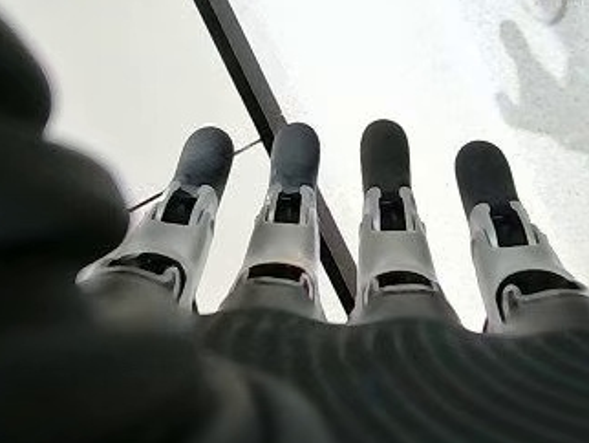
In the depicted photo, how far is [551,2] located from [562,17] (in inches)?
0.71

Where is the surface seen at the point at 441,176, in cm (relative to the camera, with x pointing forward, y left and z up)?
(64.0, -16.7, 5.1)

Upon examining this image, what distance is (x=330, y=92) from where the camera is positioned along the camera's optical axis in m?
0.662

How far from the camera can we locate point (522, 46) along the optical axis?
1.846 feet

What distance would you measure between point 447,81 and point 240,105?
24.2cm

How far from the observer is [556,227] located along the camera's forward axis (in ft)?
1.996

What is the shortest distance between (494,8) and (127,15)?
1.245 feet

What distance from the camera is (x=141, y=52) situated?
0.575 meters

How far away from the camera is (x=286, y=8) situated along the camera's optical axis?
0.652m

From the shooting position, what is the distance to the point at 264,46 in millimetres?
677

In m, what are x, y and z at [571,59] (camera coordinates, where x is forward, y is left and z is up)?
(0.548, -0.277, 0.161)

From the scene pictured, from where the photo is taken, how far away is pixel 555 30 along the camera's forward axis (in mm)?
545

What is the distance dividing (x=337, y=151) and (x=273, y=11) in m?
0.185

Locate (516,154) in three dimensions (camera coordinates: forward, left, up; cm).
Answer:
(60.1, -23.7, 7.1)

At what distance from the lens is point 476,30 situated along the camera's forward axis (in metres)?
0.575

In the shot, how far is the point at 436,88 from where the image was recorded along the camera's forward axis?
611 mm

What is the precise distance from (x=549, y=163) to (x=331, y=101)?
24.7 cm
